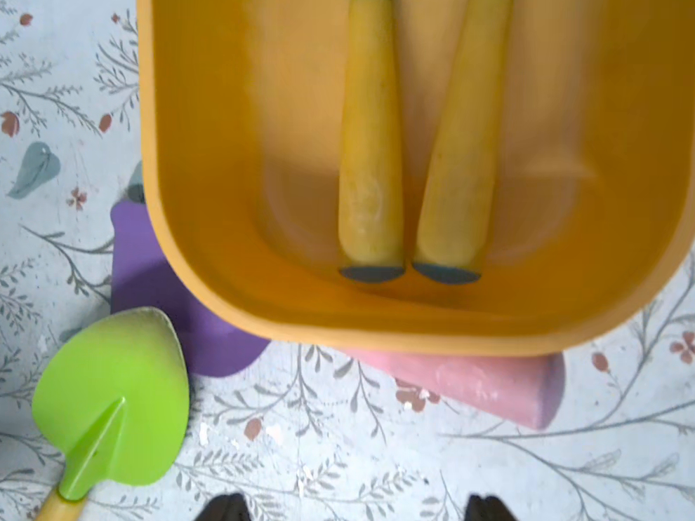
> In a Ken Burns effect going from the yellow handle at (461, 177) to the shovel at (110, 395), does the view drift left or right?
left
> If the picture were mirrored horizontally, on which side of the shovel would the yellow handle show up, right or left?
left
